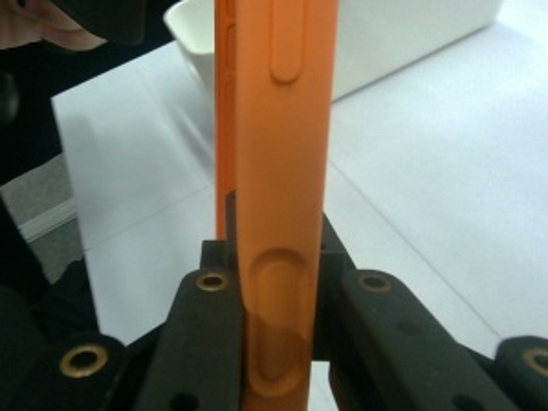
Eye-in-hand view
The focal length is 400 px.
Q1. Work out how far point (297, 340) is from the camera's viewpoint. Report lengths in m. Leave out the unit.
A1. 0.070

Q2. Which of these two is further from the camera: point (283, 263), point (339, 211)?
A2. point (339, 211)

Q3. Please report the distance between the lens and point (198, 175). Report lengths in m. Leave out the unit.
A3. 0.328

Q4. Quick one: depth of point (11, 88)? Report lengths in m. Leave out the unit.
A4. 0.340

